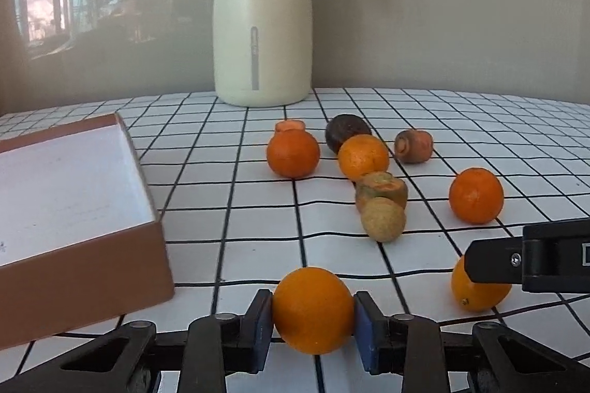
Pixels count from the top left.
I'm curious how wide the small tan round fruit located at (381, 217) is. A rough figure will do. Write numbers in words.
Three centimetres

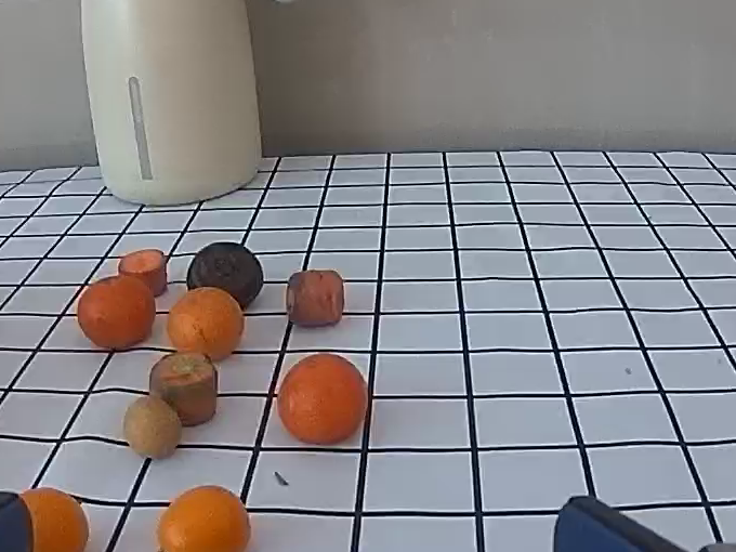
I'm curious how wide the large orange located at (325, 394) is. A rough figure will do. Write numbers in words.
Four centimetres

